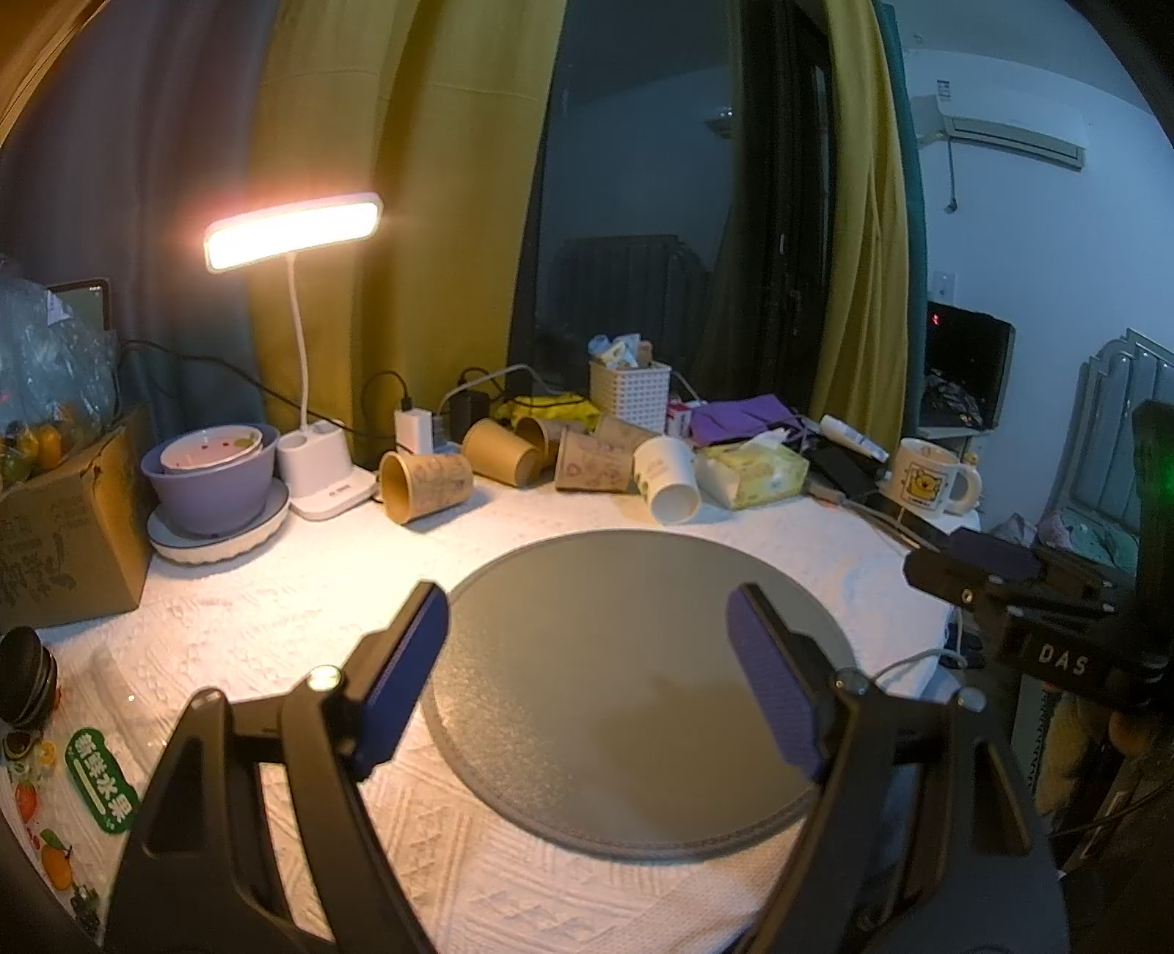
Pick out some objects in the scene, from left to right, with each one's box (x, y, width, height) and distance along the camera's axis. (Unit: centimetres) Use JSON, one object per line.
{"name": "purple bowl", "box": [141, 424, 139, 112], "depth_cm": 31.9}
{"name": "white desk lamp", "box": [204, 193, 178, 327], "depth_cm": 44.2}
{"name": "brown paper cup", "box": [379, 452, 94, 73], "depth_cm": 40.5}
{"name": "white power adapter", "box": [394, 408, 40, 46], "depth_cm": 50.0}
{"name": "gray round placemat", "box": [422, 530, 432, 330], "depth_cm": 26.0}
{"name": "brown paper cup", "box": [462, 418, 80, 69], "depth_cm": 52.1}
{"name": "brown paper cup", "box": [517, 418, 68, 51], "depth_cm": 54.3}
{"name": "brown paper cup", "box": [555, 432, 77, 60], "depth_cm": 50.0}
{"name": "white plastic basket", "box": [589, 361, 83, 73], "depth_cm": 66.1}
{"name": "brown paper cup", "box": [593, 415, 66, 40], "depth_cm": 56.1}
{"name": "white paper cup", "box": [634, 436, 67, 88], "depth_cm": 45.6}
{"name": "purple cloth", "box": [691, 394, 113, 53], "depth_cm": 69.2}
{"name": "white mug", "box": [882, 438, 100, 77], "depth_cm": 46.6}

